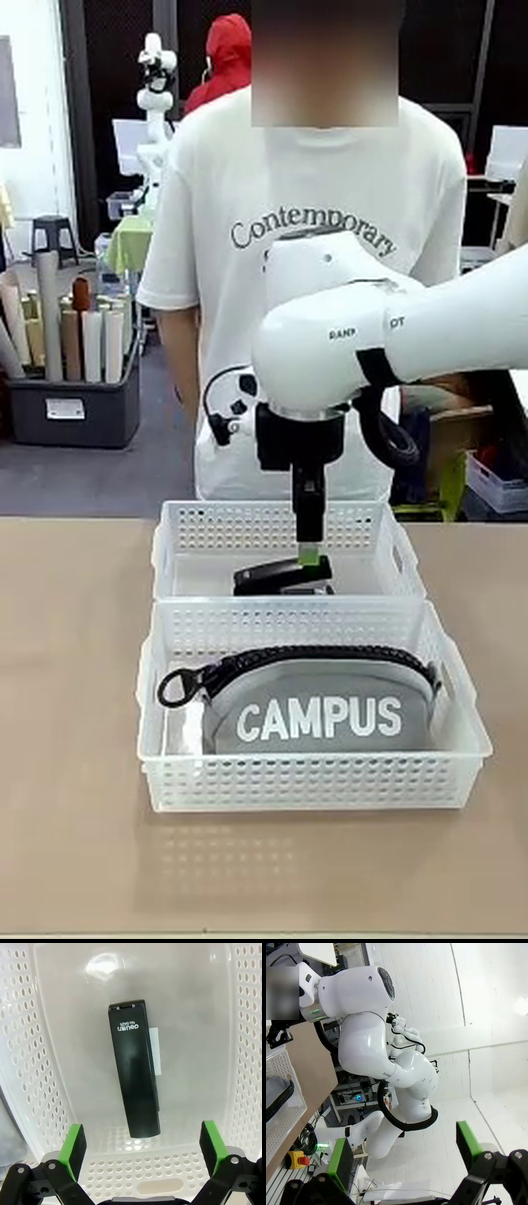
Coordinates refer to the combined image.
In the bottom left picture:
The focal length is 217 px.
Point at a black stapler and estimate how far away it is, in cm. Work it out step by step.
Location: (134, 1067)
Edges: (125, 1002), (145, 1137)
Span in the image = sqrt((145 - 125)**2 + (1137 - 1002)**2) = 136 px
Actual span ~ 11.7 cm
Distance from the camera = focal length * actual span / span in the image = 217 * 11.7 / 136 = 18.7 cm
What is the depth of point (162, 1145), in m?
0.259
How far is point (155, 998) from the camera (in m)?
0.190
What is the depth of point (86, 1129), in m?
0.247
